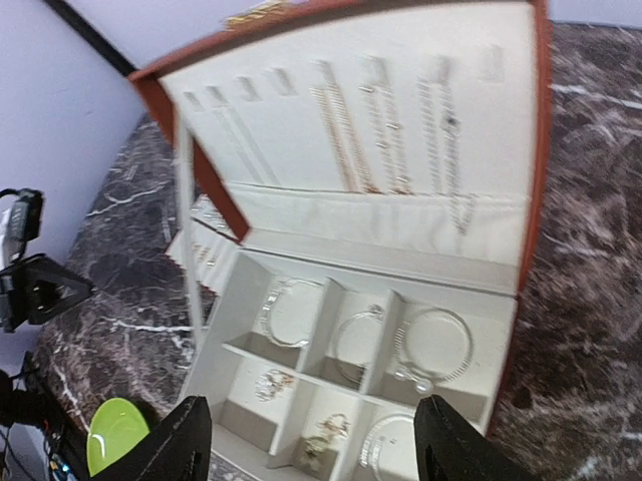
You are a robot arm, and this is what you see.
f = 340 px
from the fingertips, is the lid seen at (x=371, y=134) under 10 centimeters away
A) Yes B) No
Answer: B)
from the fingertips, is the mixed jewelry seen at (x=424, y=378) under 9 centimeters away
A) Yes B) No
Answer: B)
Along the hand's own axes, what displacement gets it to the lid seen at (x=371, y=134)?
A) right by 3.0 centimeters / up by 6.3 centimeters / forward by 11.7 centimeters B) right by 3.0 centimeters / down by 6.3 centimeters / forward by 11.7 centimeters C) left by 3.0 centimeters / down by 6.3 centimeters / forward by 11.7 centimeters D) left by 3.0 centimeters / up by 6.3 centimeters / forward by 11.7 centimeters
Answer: A)
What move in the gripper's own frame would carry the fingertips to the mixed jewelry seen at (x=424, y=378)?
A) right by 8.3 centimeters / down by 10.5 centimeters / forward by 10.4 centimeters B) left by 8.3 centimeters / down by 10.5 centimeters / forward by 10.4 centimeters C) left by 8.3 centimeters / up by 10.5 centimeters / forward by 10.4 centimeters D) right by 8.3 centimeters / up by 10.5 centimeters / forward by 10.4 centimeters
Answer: A)
